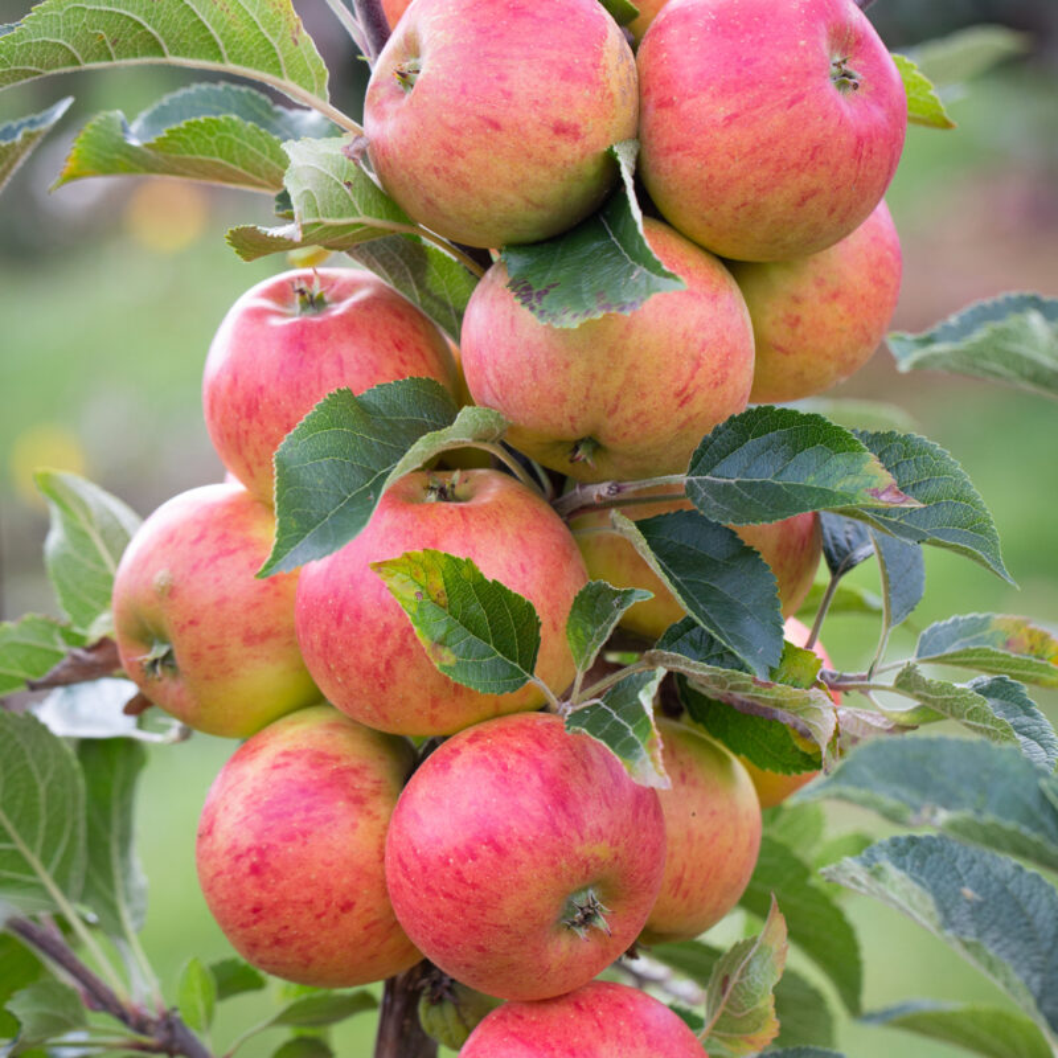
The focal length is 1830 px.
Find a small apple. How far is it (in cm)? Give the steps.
Pixel: (524, 856)
Opposite edges: (500, 996), (550, 716)
Span in pixels = sqrt((550 - 500)^2 + (996 - 716)^2) = 284 px
True span: about 7.0 cm
Distance from the camera = focal length * true span / span in pixels = 1830 * 7.0 / 284 = 45.1 cm
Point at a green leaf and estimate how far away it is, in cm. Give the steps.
Pixel: (347, 464)
Opposite edges: (261, 574), (422, 378)
Span in pixels = sqrt((422 - 261)^2 + (574 - 378)^2) = 254 px
True span: about 6.2 cm
Distance from the camera = focal length * true span / span in pixels = 1830 * 6.2 / 254 = 44.7 cm
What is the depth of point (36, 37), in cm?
48.0
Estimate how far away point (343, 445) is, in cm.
45.3
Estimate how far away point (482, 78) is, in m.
0.45
